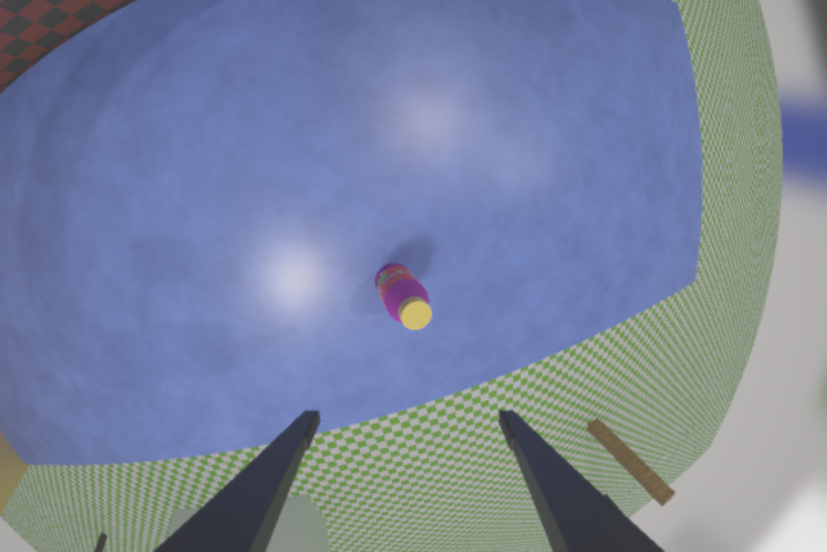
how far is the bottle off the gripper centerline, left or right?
Left 6 millimeters
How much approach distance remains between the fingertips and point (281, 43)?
About 205 millimeters
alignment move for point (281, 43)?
Left 144 millimeters, up 296 millimeters
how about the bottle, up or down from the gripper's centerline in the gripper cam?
Up
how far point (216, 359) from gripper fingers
About 355 millimeters
